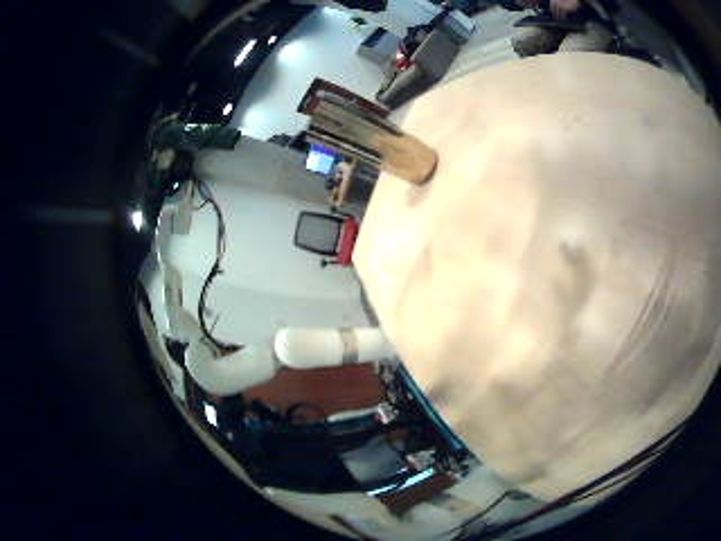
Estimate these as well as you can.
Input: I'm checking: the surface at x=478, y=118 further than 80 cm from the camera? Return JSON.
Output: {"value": false}
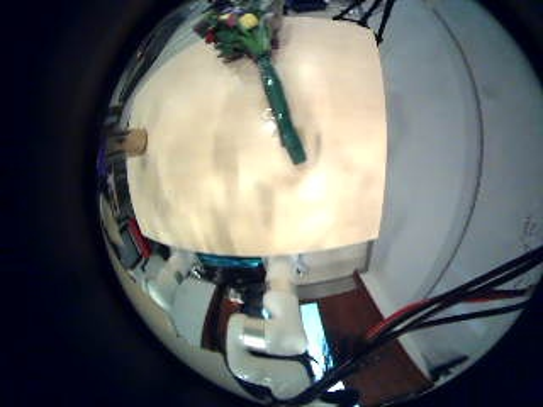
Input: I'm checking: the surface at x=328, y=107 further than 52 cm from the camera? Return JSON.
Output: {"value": false}
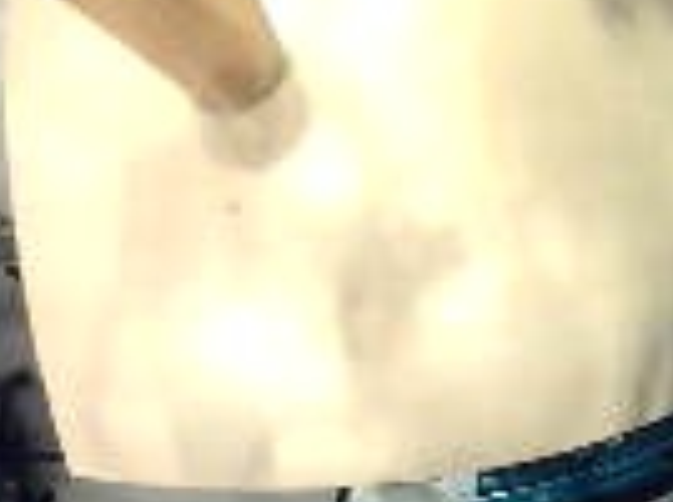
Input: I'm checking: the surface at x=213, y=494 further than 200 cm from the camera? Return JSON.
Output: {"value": false}
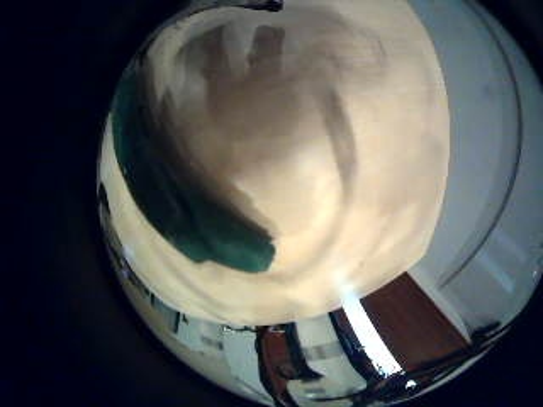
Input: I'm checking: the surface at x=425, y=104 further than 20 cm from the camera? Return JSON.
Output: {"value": false}
